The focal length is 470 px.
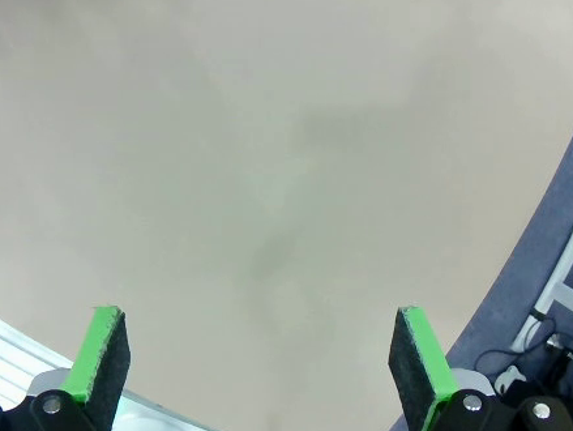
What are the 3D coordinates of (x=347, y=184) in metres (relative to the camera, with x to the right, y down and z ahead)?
(0.048, -0.024, 0.364)

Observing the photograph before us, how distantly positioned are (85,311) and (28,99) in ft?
0.579

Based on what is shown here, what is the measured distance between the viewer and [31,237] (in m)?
0.342

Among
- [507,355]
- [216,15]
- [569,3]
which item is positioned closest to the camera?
[216,15]

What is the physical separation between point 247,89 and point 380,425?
0.325m

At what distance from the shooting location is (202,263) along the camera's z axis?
36.3cm

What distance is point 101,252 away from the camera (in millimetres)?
351

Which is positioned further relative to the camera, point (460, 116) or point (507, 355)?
point (507, 355)

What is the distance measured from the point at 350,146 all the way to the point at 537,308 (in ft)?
4.015

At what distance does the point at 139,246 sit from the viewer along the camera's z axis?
1.161 ft

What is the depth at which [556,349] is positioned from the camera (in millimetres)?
1321

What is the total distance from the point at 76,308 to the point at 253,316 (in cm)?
14.7

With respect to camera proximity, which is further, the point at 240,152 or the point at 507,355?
the point at 507,355

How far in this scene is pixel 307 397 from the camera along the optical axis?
398mm

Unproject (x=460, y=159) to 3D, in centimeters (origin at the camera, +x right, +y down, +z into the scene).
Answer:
(14.4, -4.5, 37.2)

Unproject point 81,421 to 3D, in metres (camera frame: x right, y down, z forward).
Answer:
(-0.041, 0.042, 0.083)

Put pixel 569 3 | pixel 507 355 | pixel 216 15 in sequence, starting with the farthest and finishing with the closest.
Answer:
1. pixel 507 355
2. pixel 569 3
3. pixel 216 15

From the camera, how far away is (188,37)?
0.327 meters

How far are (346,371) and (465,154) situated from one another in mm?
211

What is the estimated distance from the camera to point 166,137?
13.40 inches

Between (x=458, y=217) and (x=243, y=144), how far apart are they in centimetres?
18.9

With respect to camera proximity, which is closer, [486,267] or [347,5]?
[347,5]

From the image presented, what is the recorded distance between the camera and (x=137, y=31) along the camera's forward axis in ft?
1.055
